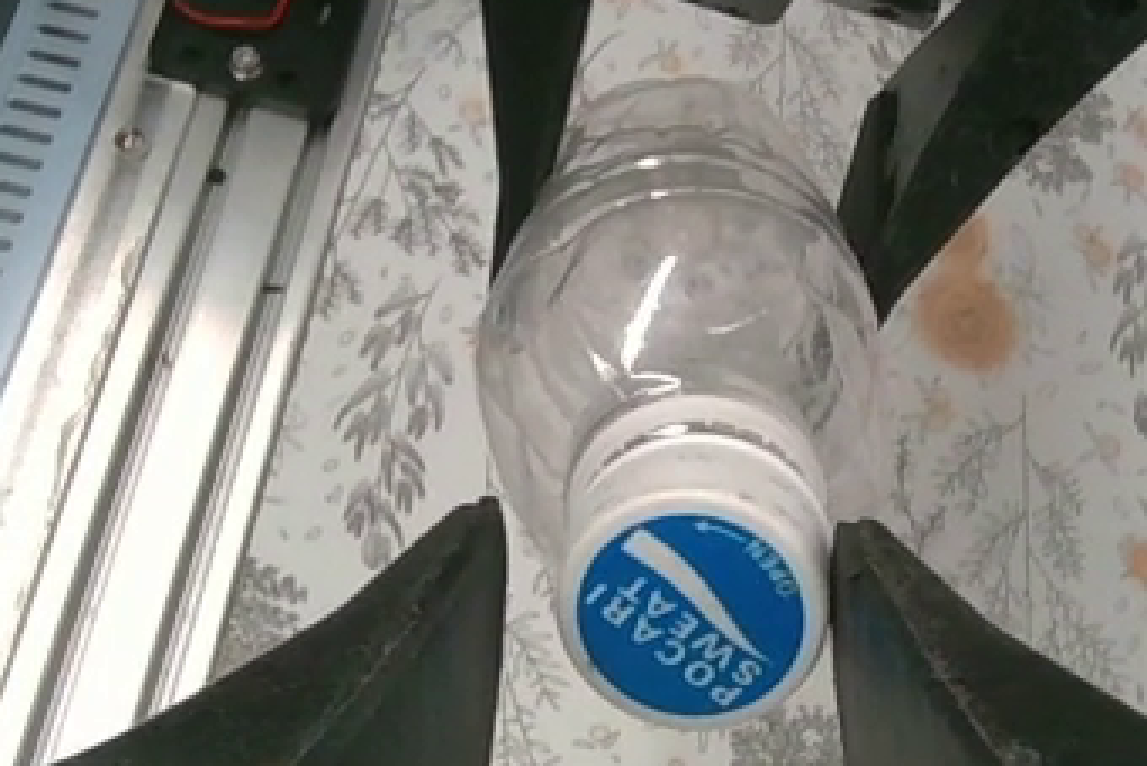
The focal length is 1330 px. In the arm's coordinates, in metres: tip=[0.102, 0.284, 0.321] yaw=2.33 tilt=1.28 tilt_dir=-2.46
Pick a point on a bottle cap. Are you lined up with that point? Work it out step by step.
Bottle cap: pixel (693, 602)
Where the gripper would land if lowered vertically: (665, 546)
Offset right in the image ≈ 0.003 m
Offset up in the image ≈ -0.007 m
Image right, in the arm's axes = (cos(yaw), sin(yaw)) = (cos(2.33), sin(2.33)) = (-0.688, 0.725)
Image up, in the arm's axes = (-sin(yaw), cos(yaw)) = (-0.725, -0.688)
Move = offset right × image right + offset up × image up = 0.003 × (-0.688, 0.725) + (-0.007) × (-0.725, -0.688) = (0.003, 0.007) m
Target = tip + move = (0.102, 0.284) + (0.003, 0.007) = (0.105, 0.291) m
Distance to move = √(0.003² + 0.007²) = 0.008 m
Lined up (within 0.02 m)? 0.008 < 0.02, so yes
